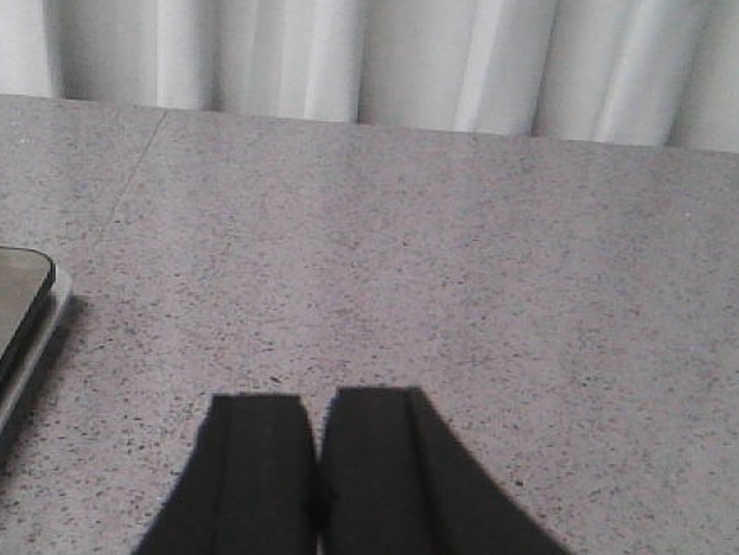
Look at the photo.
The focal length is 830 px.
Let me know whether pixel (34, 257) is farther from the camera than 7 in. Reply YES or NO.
YES

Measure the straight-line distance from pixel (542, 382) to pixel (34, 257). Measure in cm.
27.6

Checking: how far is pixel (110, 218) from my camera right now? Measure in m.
0.544

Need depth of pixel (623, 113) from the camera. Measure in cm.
75.0

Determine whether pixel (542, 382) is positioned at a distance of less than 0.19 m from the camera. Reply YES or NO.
NO

